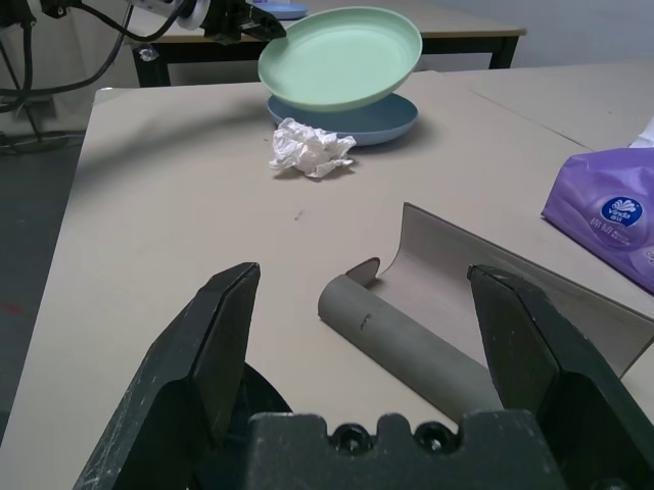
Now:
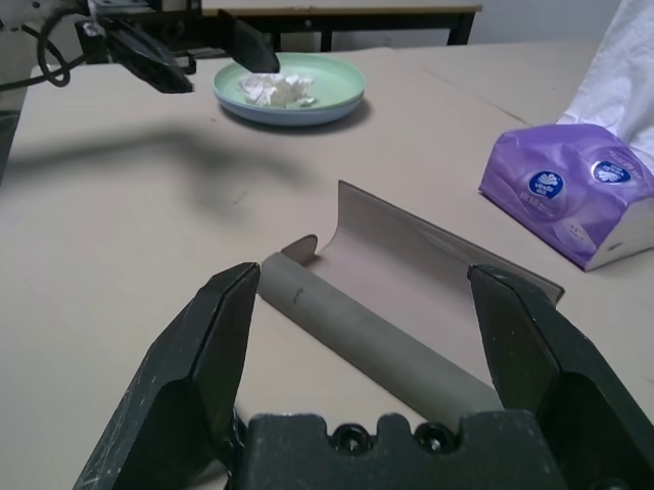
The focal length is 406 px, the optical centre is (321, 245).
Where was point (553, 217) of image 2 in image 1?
[630, 246]
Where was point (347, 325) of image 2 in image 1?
[419, 352]
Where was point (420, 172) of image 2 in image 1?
[478, 195]
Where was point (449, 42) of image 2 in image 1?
[490, 66]
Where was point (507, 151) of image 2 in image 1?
[576, 175]
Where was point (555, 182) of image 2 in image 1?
[632, 208]
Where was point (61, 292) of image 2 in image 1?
[128, 305]
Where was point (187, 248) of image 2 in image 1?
hidden
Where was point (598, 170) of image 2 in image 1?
out of view
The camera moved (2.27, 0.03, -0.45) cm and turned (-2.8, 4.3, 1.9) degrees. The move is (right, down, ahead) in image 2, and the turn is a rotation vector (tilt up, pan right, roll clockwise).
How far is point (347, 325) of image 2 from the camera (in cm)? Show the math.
Match in image 1: (419, 352)
Lens distortion: small
Without the rotation = (419, 352) rotated by (2.8, -4.3, -1.9) degrees = (389, 327)
Shift in x = 389 - 347 = 42 px
Pixels from centre = 389 - 321 = 68 px
Depth = (focal length × move right - pixels from centre × move ahead) / shift = (406 × 2.27 - 68 × (-0.45)) / 42 = (921.62 - (-30.6)) / 42 = 952.22 / 42 = 22.7 cm
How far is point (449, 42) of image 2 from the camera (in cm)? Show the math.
Match in image 1: (490, 66)
Lens distortion: small
Without the rotation = (490, 66) rotated by (2.8, -4.3, -1.9) degrees = (452, 42)
Shift in x = 452 - 449 = 3 px, too small to triangulate
Estimated depth ≈ 142.1 cm
